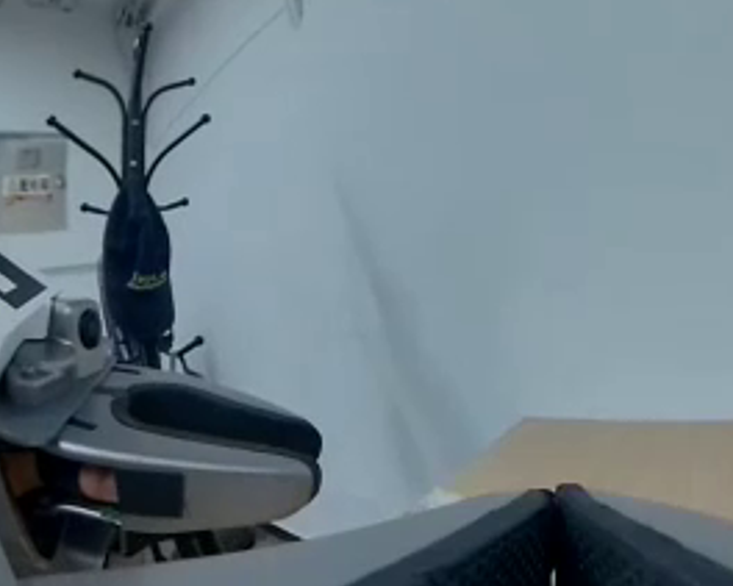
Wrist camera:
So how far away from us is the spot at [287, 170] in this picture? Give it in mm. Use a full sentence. The range from the camera to the spot at [287, 170] is 1571 mm.
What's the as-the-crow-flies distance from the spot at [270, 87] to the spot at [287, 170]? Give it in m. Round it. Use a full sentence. The distance separating the spot at [270, 87] and the spot at [287, 170] is roughly 0.36 m.
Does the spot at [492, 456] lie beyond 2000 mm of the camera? no
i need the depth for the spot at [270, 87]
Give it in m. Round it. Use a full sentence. From where the picture was taken, the spot at [270, 87] is about 1.63 m away.
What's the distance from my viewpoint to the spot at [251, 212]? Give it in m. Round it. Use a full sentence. From the viewpoint of this photo, the spot at [251, 212] is 1.80 m away.
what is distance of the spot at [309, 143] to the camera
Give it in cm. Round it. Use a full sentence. The depth of the spot at [309, 143] is 146 cm.
